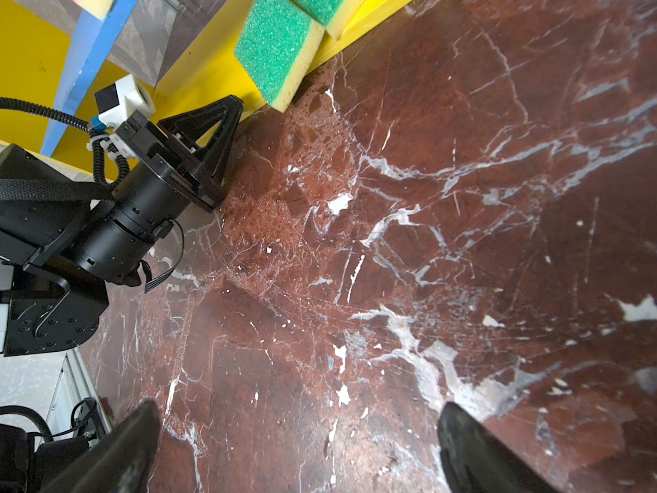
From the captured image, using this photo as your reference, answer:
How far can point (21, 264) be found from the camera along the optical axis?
0.682 feet

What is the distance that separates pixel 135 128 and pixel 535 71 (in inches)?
11.00

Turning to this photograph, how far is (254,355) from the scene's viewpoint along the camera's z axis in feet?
0.79

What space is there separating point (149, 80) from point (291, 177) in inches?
22.89

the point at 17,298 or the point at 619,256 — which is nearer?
the point at 619,256

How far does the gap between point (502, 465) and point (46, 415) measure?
34.25 inches

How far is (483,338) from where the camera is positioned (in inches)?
6.00

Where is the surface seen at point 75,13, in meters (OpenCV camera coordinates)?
(-0.476, -0.411, 0.496)

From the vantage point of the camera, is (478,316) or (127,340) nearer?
(478,316)

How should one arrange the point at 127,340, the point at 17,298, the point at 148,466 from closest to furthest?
the point at 148,466 < the point at 17,298 < the point at 127,340

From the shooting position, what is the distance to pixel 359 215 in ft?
0.69

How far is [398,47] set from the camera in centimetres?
22.1

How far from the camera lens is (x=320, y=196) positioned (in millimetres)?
235

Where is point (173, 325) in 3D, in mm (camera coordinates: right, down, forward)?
(-186, 89, 326)

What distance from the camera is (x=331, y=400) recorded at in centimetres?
19.1

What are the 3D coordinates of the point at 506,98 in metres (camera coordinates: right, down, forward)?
(0.095, -0.075, 0.171)

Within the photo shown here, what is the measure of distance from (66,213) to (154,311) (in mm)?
190

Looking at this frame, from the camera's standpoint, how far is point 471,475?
8.2 centimetres

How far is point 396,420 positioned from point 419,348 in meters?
0.04

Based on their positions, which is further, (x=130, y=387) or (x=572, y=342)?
(x=130, y=387)

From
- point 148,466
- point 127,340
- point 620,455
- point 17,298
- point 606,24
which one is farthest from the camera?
point 127,340

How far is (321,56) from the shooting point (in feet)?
0.85

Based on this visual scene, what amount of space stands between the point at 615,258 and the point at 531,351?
0.05 meters
